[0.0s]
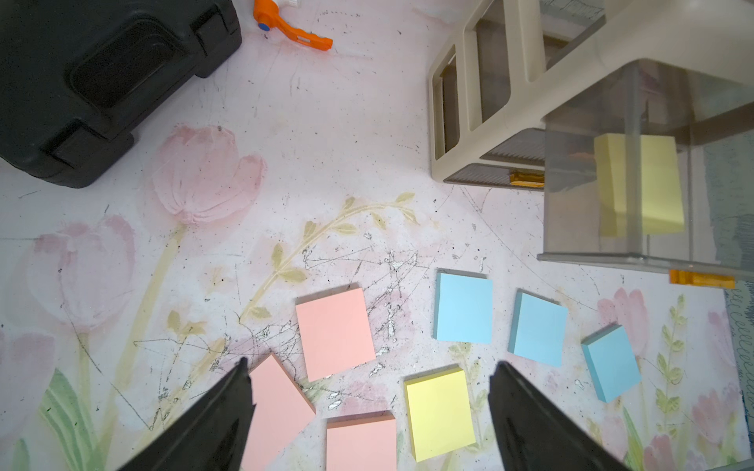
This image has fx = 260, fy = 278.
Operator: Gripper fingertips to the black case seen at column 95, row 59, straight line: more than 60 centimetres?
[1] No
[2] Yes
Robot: [1]
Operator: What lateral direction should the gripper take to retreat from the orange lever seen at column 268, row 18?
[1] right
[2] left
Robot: [1]
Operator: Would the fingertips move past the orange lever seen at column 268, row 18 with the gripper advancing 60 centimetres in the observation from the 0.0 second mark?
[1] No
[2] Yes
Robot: [2]
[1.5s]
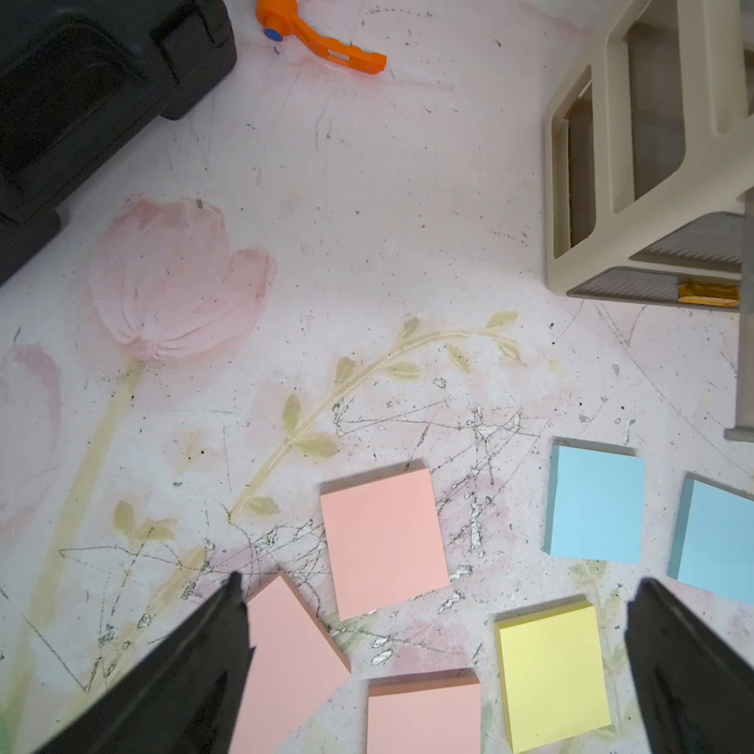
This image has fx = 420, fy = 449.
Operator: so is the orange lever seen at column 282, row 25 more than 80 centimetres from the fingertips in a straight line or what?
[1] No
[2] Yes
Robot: [1]
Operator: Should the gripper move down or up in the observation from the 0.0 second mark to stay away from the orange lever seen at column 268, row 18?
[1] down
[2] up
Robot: [1]
